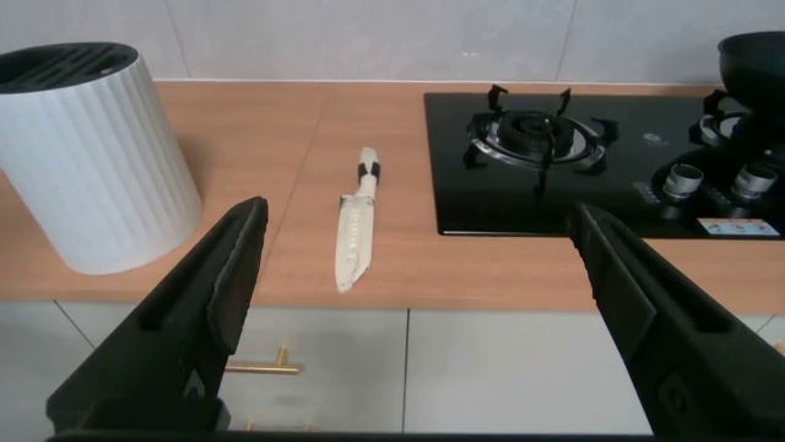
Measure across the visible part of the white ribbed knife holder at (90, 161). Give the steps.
Actual size ~ 23.1 cm
Endpoints: (44, 47), (134, 267)
Size in pixels = sqrt((134 - 44)**2 + (267 - 47)**2) = 238 px
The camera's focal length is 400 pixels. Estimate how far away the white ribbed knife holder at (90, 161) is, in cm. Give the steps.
Depth = focal length * actual size / size in pixels = 400 * 23.1 / 238 = 38.8 cm
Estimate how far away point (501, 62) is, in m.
0.830
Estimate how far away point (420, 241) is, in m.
0.439
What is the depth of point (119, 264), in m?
0.419
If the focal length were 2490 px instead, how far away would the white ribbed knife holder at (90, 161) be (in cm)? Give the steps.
Depth = focal length * actual size / size in pixels = 2490 * 23.1 / 238 = 241.7 cm
